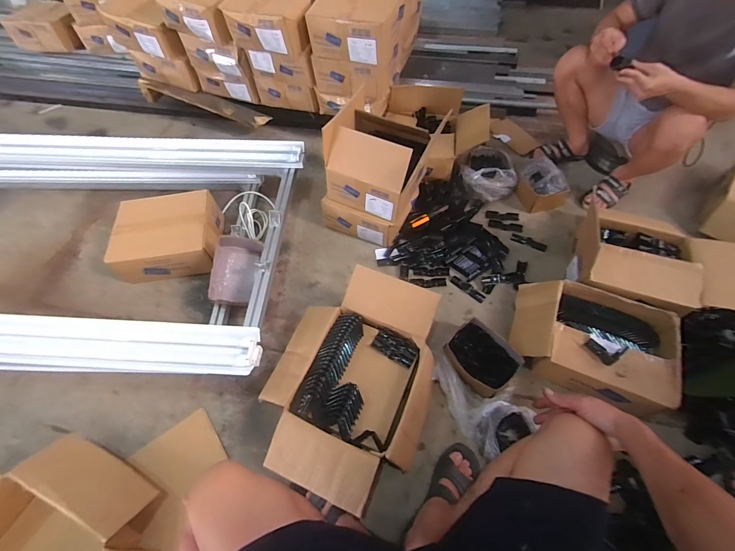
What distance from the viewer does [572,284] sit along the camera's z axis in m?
1.072

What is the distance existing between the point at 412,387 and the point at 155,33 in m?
1.645

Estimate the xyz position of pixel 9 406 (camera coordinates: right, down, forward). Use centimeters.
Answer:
(-104.1, 38.1, 97.8)

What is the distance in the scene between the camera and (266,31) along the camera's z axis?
3.812 ft

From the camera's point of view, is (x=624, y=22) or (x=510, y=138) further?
(x=510, y=138)

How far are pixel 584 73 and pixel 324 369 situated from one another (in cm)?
137.7

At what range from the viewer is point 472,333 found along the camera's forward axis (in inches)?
41.15

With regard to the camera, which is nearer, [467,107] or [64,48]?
[467,107]

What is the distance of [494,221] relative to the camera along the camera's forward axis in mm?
1329

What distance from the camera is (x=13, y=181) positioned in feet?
4.607

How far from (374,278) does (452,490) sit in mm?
575

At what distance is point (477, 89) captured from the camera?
178.0 centimetres

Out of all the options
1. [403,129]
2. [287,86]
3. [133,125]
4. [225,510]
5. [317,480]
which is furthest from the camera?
[133,125]

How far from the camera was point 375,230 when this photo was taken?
3.910 ft

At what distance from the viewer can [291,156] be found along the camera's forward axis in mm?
1211

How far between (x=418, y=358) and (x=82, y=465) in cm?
90.4

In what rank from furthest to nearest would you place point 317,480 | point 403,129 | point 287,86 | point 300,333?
1. point 287,86
2. point 403,129
3. point 300,333
4. point 317,480

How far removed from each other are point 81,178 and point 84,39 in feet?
3.078

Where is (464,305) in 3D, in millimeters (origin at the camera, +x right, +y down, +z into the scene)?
(338, 104, 1168)

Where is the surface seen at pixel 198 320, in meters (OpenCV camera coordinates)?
(-0.555, 0.148, 1.103)

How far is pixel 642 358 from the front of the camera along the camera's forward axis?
3.190ft

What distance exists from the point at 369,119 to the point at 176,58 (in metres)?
0.911

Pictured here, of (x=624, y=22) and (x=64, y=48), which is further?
(x=64, y=48)
